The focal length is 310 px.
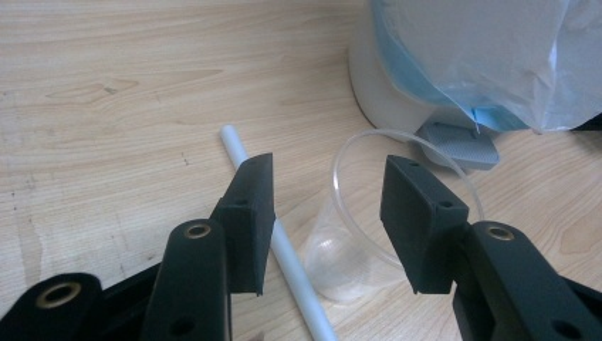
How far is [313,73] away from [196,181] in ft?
0.56

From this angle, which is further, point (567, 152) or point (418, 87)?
point (567, 152)

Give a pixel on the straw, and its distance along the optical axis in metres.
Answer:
(237, 145), 0.230 metres

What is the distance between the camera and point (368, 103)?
28.4 centimetres

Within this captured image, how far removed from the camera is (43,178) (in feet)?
0.62

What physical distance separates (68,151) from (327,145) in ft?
0.61

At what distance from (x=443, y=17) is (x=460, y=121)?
10.7 centimetres

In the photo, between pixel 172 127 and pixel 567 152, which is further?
pixel 567 152

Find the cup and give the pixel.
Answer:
(341,256)

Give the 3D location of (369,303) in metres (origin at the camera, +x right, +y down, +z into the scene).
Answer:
(0.044, 0.084, 0.195)

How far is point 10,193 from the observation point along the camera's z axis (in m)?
0.18

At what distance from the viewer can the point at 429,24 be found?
0.19 m

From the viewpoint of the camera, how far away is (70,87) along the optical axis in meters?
0.23

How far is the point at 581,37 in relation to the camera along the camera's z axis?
0.17 meters

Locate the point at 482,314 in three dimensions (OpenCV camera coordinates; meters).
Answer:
(0.038, 0.030, 0.063)

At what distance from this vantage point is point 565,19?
0.522ft

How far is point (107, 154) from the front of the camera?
0.683ft

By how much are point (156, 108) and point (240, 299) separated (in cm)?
15.8

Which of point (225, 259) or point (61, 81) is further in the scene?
point (61, 81)
